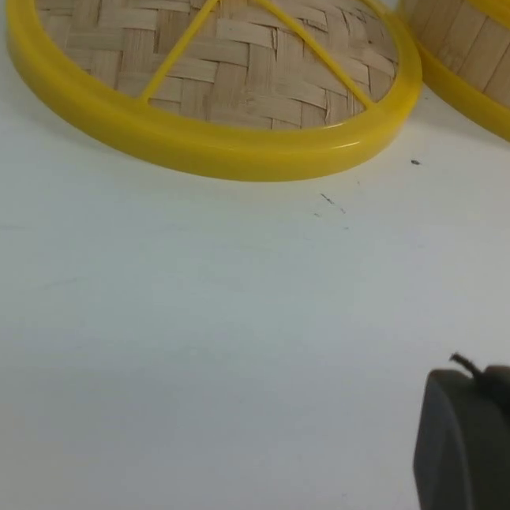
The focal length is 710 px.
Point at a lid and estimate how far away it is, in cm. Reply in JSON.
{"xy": [223, 60], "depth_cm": 33.4}
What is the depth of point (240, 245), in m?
0.288
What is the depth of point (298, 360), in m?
0.253
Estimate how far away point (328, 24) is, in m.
0.368
